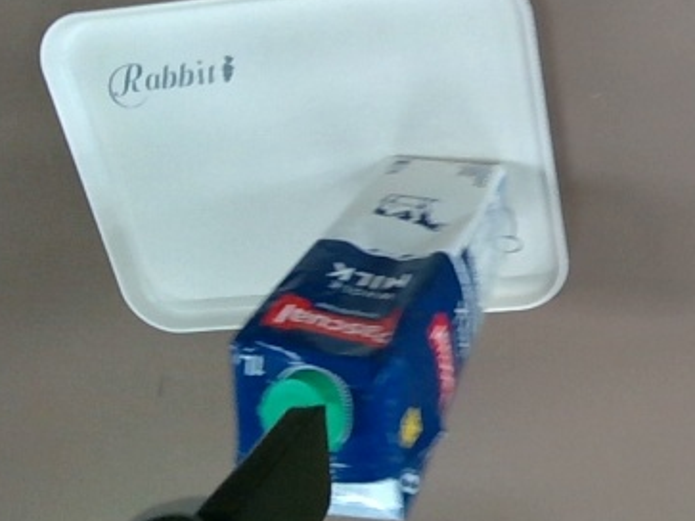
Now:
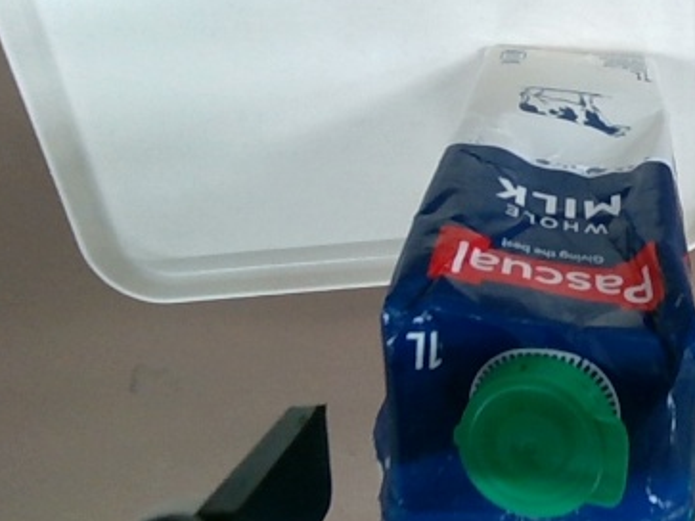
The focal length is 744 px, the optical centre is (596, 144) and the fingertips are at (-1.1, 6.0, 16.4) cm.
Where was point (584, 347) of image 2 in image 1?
[335, 367]
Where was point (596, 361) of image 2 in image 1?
[340, 374]
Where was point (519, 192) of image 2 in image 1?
[347, 271]
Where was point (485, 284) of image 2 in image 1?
[293, 329]
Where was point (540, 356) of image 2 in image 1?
[310, 371]
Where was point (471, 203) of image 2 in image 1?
[310, 280]
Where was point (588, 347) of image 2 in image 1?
[337, 367]
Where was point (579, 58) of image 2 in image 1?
[444, 167]
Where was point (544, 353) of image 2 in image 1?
[313, 369]
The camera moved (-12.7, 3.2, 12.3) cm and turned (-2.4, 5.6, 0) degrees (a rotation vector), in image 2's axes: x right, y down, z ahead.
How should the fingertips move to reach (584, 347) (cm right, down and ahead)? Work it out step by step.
Same point in image 1: (335, 367)
Lens distortion: small
With the camera's turn undone = (335, 367) rotated by (2.4, -5.6, 0) degrees = (254, 342)
Shift in x = 254 − 584 = -330 px
Pixels from centre = 254 − 596 = -342 px
Depth = (focal length × move right − pixels from centre × move ahead) ÷ shift = (744 × (-12.7) − (-342) × 12.3) ÷ (-330) = (-9448.8 − (-4206.6)) ÷ (-330) = -5242.2 ÷ (-330) = 15.9 cm
Right of the camera = (x − centre x) × depth ÷ focal length = (584 − 596) × 15.9 ÷ 744 = -0.3 cm
Down from the camera = (y − centre y) × depth ÷ focal length = (347 − 144) × 15.9 ÷ 744 = 4.3 cm
From the fingertips = (right, down, depth) − fingertips = (-0.3, 4.3, 15.9) − (-1.1, 6.0, 16.4) = (0.8, -1.7, -0.5) cm
Between the fingers? maybe
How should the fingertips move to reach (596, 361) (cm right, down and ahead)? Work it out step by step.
Same point in image 1: (340, 374)
Lens distortion: small
With the camera's turn undone = (340, 374) rotated by (2.4, -5.6, 0) degrees = (259, 349)
Shift in x = 259 − 596 = -337 px
Pixels from centre = 259 − 596 = -337 px
Depth = (focal length × move right − pixels from centre × move ahead) ÷ shift = (744 × (-12.7) − (-337) × 12.3) ÷ (-337) = (-9448.8 − (-4145.1)) ÷ (-337) = -5303.7 ÷ (-337) = 15.7 cm
Right of the camera = (x − centre x) × depth ÷ focal length = (596 − 596) × 15.7 ÷ 744 = 0.0 cm
Down from the camera = (y − centre y) × depth ÷ focal length = (361 − 144) × 15.7 ÷ 744 = 4.6 cm
From the fingertips = (right, down, depth) − fingertips = (0.0, 4.6, 15.7) − (-1.1, 6.0, 16.4) = (1.1, -1.4, -0.7) cm
Between the fingers? maybe
